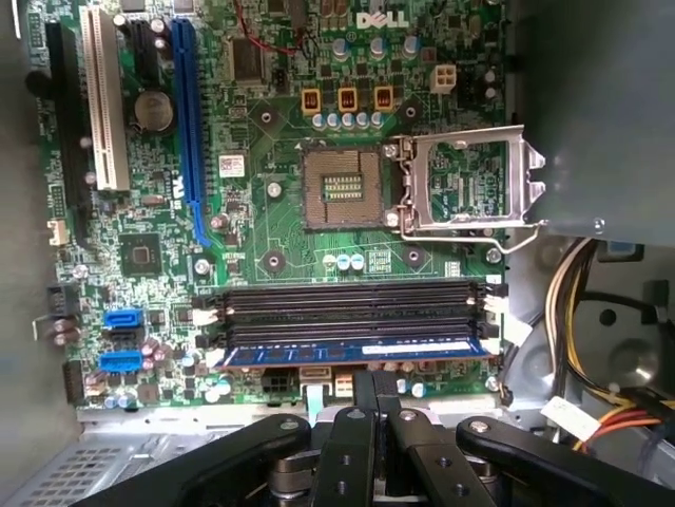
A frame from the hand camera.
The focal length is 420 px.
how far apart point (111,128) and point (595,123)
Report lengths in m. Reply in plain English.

The 3D distance between point (111,128) and point (595,123) comes to 0.214m.

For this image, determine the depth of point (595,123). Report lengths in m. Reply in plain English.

Point (595,123) lies at roughly 0.156m from the camera.

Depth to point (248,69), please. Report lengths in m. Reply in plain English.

The camera is separated from point (248,69) by 0.212m.

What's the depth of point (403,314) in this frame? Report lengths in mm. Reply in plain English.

Seen from the camera, point (403,314) lies at a depth of 224mm.

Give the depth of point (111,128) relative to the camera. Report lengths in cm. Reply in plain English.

Measured from the camera, point (111,128) is 20.3cm away.

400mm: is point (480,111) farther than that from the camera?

no

